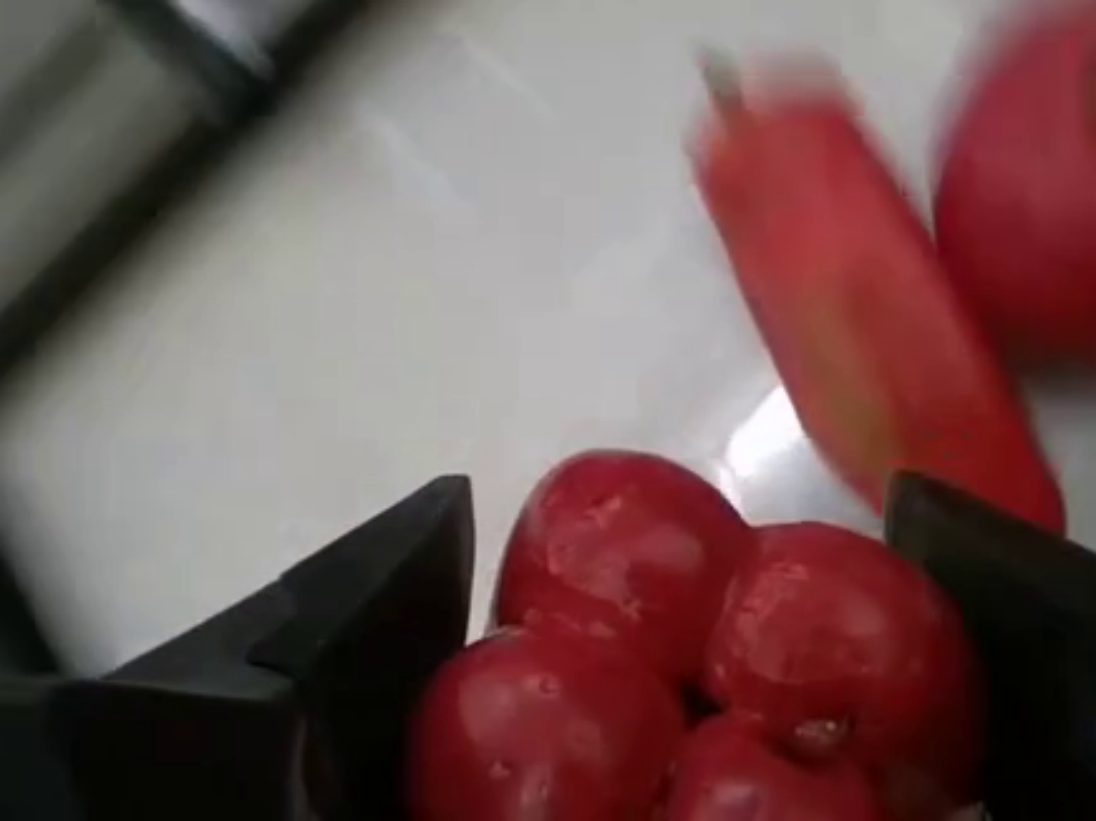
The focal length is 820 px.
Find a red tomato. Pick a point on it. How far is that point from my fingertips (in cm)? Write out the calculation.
Where the fingertips would meet: pixel (683, 518), depth ≈ 11.0 cm
Red tomato: pixel (545, 721), depth ≈ 6.3 cm
Ahead = object depth - fingertip depth = 6.3 - 11.0 = -4.7 cm
Right of the fingertips ≈ -1.5 cm
Down from the fingertips ≈ 0.8 cm
Straight-line distance = √(ahead² + right² + down²) = √((-4.7)² + (-1.5)² + 0.8²) = 5.0 cm
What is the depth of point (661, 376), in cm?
20.3
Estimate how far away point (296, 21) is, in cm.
23.5
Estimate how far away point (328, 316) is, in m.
0.233
